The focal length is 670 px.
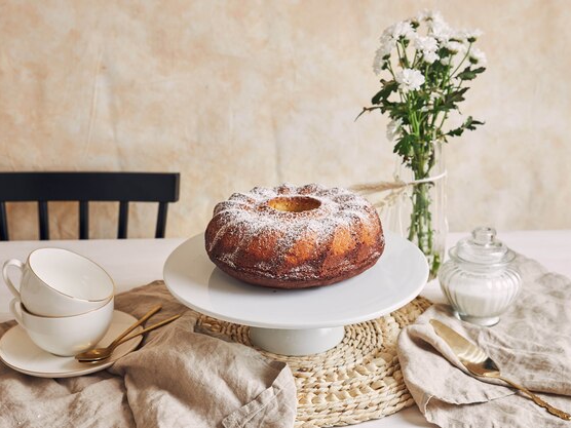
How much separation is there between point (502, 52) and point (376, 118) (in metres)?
0.39

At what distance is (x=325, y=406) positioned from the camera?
2.98ft

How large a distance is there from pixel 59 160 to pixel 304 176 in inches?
25.9

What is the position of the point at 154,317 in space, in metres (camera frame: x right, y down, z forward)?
(-0.22, 0.17, 1.13)

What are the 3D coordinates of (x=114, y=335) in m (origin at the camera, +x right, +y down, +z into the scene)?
(-0.27, 0.19, 1.07)

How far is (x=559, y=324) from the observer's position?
1.14 metres

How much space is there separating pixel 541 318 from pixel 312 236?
0.47 meters

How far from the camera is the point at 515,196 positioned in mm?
1965

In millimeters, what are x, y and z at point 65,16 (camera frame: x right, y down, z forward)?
(-551, -493, 1685)

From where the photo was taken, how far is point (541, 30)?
1.83m

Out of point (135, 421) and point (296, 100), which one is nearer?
point (135, 421)

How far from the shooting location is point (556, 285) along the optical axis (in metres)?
1.29

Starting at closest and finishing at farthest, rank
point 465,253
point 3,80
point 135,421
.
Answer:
point 135,421 < point 465,253 < point 3,80

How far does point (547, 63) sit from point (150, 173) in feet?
3.68

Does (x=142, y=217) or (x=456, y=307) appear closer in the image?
(x=456, y=307)

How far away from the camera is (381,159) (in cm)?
186

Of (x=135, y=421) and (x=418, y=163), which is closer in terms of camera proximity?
(x=135, y=421)

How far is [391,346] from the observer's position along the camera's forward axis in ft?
3.49

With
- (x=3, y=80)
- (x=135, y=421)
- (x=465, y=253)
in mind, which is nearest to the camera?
(x=135, y=421)

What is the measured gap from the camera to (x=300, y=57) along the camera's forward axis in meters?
1.77

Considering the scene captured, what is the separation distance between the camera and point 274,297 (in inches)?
38.3

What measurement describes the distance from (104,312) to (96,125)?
88 centimetres

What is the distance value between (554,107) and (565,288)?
2.62 ft
